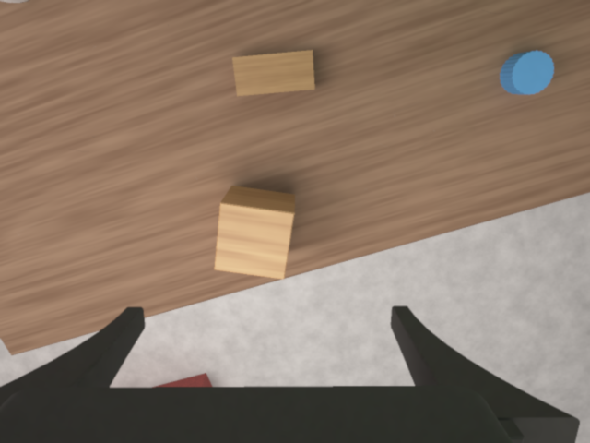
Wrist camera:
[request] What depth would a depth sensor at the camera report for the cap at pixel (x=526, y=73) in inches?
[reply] 10.7 inches.
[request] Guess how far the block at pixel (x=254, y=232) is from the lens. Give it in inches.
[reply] 10.8 inches.
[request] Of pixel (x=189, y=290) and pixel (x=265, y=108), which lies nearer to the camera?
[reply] Pixel (x=265, y=108).
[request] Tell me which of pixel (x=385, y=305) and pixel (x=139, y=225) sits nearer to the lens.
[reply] Pixel (x=139, y=225).
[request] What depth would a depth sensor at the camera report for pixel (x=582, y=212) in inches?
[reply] 47.5 inches.
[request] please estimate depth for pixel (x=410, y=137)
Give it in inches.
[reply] 11.9 inches.
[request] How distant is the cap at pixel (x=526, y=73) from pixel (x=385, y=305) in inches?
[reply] 43.7 inches.
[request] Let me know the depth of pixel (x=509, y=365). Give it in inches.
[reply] 54.3 inches.
